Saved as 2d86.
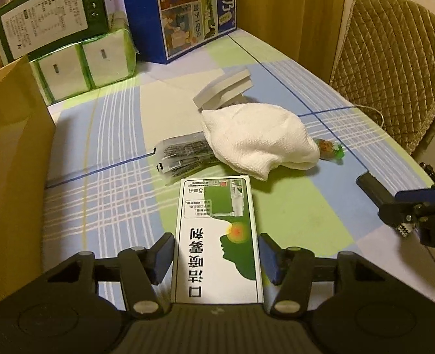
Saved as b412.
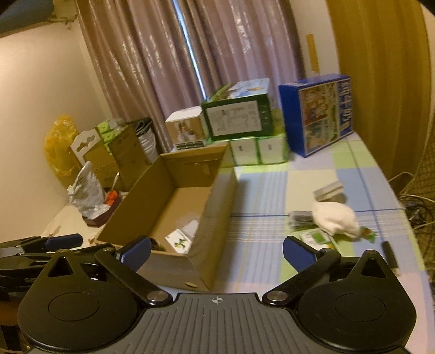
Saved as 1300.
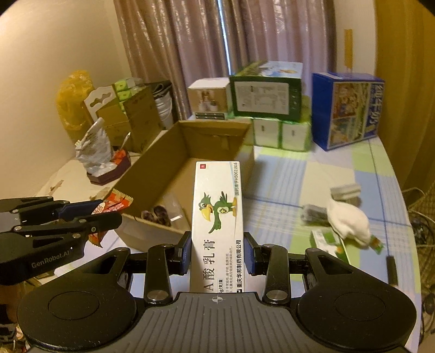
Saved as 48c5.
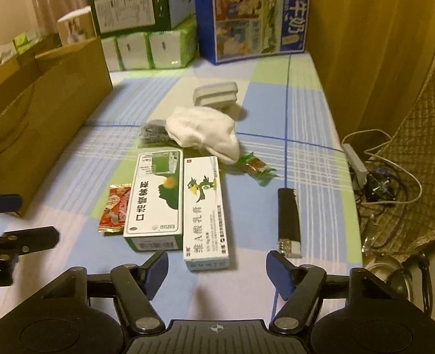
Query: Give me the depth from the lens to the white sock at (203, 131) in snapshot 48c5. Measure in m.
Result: 0.27 m
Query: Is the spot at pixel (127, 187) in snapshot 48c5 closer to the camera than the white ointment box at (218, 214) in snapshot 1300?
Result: Nope
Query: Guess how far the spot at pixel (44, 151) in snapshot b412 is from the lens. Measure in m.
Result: 1.23 m
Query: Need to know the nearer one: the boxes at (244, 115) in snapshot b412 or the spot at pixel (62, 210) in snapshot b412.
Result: The boxes at (244, 115) in snapshot b412
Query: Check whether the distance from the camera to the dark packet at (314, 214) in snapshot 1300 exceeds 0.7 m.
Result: Nope
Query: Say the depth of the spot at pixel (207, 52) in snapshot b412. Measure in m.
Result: 1.30 m
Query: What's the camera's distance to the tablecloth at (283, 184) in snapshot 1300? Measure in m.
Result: 0.49 m
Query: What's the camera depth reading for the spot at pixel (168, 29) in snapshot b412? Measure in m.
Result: 1.22 m
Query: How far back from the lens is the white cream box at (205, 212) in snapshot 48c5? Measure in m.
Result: 0.23 m
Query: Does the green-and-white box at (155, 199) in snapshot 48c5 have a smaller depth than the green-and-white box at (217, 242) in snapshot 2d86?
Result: Nope
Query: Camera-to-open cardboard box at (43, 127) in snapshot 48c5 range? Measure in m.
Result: 0.29 m
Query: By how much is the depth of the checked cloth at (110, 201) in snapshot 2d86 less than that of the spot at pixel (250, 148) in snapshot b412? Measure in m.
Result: 0.39 m
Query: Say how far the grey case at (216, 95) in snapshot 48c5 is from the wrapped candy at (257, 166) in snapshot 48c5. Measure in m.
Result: 0.13 m
